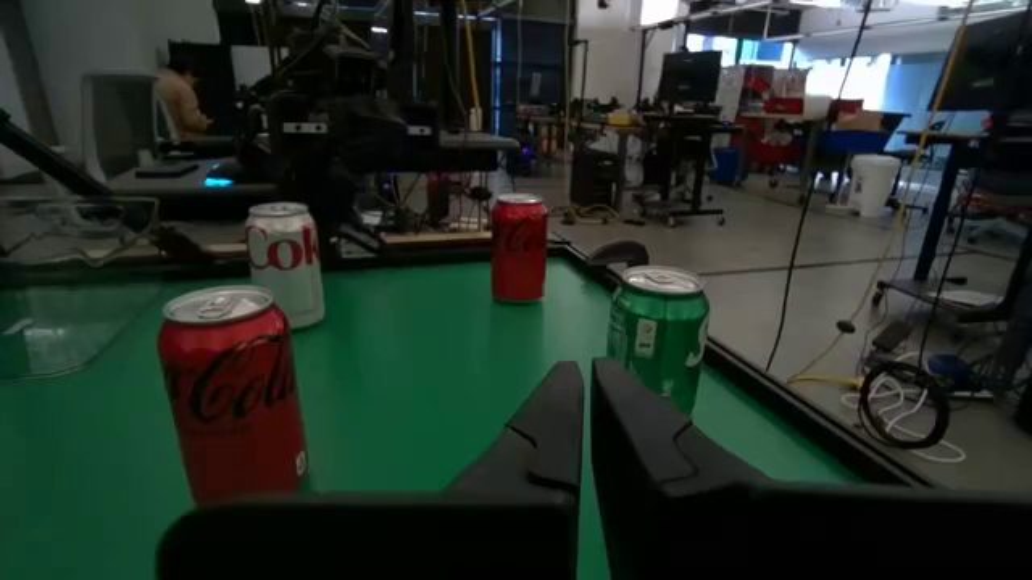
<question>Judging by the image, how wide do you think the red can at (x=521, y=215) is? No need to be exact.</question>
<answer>6 cm</answer>
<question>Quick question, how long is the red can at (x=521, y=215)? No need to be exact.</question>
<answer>12 cm</answer>
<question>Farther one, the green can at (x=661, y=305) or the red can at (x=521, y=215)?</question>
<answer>the red can</answer>
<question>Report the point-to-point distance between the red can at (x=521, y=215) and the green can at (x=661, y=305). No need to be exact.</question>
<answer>28 cm</answer>
